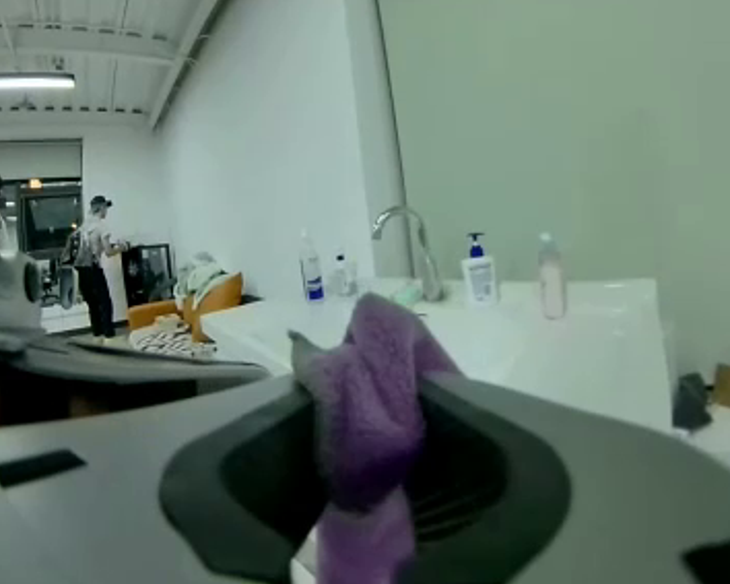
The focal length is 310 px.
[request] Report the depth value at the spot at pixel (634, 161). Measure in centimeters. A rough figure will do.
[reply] ~56 cm
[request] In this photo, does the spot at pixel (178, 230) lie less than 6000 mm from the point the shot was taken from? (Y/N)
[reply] Y
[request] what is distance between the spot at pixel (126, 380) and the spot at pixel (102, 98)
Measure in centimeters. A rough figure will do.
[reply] ~471 cm
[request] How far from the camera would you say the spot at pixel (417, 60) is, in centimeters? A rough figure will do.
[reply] ~87 cm
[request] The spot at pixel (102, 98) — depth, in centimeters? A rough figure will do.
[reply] ~269 cm
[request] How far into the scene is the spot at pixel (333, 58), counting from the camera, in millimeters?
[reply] ~925 mm
